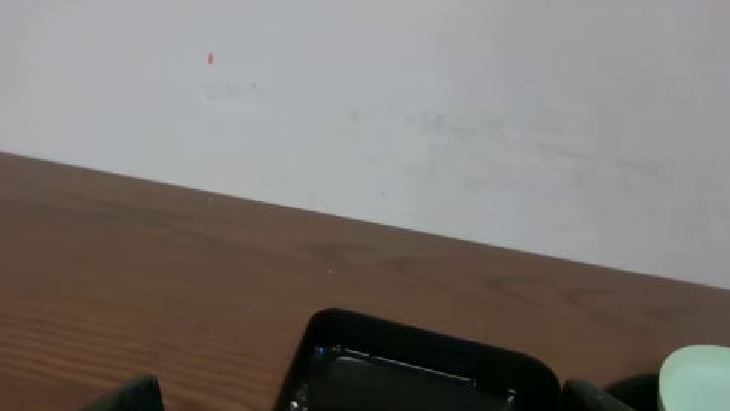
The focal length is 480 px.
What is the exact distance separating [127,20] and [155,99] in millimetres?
84

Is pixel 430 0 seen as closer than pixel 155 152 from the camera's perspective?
Yes

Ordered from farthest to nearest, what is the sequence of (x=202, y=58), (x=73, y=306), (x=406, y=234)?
(x=406, y=234) → (x=202, y=58) → (x=73, y=306)

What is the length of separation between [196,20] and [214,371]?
1.193 feet

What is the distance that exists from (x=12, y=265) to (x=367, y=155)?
36.0 cm

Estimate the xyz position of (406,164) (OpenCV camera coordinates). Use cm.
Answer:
(4.8, -4.7, 56.3)

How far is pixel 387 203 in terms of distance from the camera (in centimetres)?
58.4

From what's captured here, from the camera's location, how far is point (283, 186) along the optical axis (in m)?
0.581

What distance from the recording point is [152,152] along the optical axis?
1.886 ft

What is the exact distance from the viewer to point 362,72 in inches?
20.59

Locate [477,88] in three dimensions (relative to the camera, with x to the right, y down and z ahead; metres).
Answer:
(0.121, -0.125, 0.526)

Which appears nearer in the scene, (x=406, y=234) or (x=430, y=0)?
(x=430, y=0)

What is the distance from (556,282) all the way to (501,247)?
80mm

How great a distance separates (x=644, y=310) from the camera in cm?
53.3

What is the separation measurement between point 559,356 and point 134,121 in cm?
51.9

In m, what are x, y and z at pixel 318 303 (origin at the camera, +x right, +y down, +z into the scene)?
(-0.043, 0.091, 0.445)

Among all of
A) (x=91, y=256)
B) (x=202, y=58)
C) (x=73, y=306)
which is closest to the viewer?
(x=73, y=306)

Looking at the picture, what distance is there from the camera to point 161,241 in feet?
1.597

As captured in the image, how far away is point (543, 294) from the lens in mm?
528

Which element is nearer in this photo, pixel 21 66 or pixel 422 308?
pixel 422 308

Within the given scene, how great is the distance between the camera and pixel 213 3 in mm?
505

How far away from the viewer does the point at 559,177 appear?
0.561m

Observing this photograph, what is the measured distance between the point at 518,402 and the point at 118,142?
0.514m
